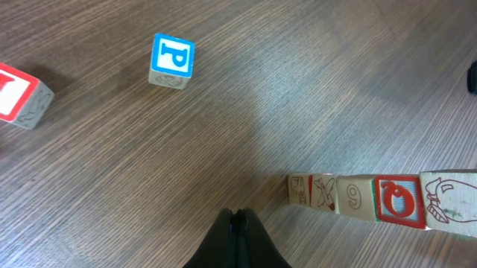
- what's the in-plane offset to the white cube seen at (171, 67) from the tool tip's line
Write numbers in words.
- Left: five centimetres / up: four centimetres.
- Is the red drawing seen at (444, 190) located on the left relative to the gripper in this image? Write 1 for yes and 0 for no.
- 0
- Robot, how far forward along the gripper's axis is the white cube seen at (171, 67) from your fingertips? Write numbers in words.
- Eleven centimetres.
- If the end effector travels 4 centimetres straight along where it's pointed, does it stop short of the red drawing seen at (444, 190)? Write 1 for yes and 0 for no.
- 0
